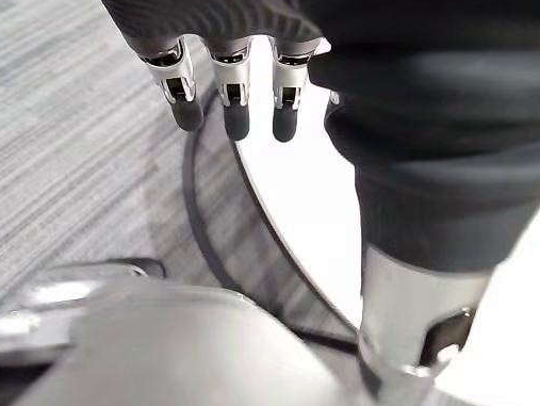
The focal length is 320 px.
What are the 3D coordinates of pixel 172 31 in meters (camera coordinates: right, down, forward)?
(-0.028, -0.049, 0.095)

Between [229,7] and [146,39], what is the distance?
0.036m

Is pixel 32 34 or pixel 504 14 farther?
pixel 32 34

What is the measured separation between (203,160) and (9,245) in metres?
0.344

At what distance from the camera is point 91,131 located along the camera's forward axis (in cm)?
58.7

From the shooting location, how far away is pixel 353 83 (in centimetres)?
6.2

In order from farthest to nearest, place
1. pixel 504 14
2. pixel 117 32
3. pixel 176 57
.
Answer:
pixel 117 32 → pixel 176 57 → pixel 504 14

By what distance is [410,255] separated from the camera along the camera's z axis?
7.3 centimetres

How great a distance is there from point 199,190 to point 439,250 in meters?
0.574

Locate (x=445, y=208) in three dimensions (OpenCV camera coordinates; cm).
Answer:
(3.4, 0.1, 6.3)

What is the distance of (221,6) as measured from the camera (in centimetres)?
8.0

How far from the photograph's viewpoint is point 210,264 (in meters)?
0.584

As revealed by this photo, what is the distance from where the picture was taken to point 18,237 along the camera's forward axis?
50.8cm

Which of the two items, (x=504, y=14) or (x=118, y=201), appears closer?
(x=504, y=14)

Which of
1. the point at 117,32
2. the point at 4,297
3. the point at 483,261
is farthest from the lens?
the point at 117,32

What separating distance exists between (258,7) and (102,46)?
27.42 inches

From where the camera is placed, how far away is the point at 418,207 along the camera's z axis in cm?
6.6

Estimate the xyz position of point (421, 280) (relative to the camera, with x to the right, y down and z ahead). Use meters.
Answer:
(0.035, 0.018, 0.075)

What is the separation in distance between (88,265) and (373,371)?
0.541 meters

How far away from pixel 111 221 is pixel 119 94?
0.813 feet

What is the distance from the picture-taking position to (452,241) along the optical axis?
6.7 cm

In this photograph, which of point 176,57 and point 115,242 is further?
point 115,242

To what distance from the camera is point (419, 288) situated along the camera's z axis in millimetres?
76
